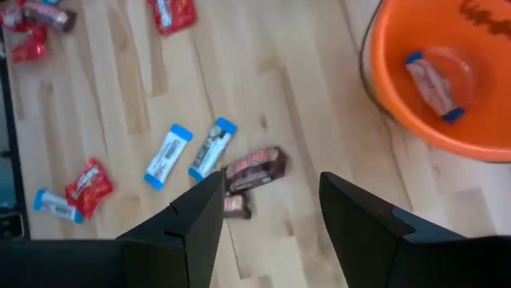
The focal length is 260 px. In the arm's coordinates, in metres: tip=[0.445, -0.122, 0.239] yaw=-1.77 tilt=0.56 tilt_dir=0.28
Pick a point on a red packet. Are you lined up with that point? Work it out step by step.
Red packet: at (88, 190)
Spot straight below the gripper: (313, 180)
Offset right in the picture ~ -0.335 m
Offset up in the picture ~ -0.017 m
Picture right, in the arm's axes = (cos(yaw), sin(yaw)) = (cos(-1.77), sin(-1.77)) = (-0.198, -0.980)
Picture up, in the arm's axes = (-sin(yaw), cos(yaw)) = (0.980, -0.198)
Move = offset right * picture right + offset up * picture up = -0.335 * (-0.198, -0.980) + (-0.017) * (0.980, -0.198) = (0.050, 0.332) m
Target = tip + move = (0.445, -0.122) + (0.050, 0.332) = (0.495, 0.210) m
Distance to move = sqrt(0.050**2 + 0.332**2) = 0.336 m
Lined up (within 0.02 m)? 0.336 >= 0.02, so no
